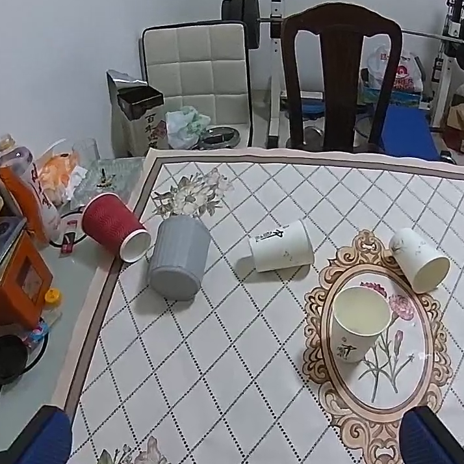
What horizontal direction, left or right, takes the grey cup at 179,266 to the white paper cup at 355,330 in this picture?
right

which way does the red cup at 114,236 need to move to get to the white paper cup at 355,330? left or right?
right

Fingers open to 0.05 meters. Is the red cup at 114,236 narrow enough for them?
no

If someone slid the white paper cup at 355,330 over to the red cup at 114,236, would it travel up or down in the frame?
up

